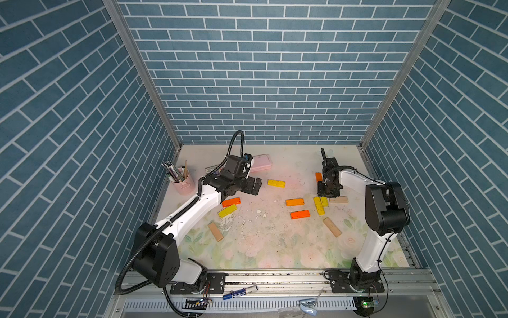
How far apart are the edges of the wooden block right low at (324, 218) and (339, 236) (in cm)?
9.8
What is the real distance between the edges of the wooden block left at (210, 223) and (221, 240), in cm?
9.4
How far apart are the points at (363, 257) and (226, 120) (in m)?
0.920
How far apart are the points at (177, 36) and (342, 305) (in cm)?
122.5
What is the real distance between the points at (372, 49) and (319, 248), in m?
0.895
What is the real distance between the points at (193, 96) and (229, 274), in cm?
85.5
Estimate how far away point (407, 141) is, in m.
0.902
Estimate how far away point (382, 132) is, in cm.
108.9
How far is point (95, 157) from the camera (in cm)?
65.4
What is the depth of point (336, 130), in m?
1.191
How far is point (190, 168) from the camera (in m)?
1.117
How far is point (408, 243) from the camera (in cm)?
90.4
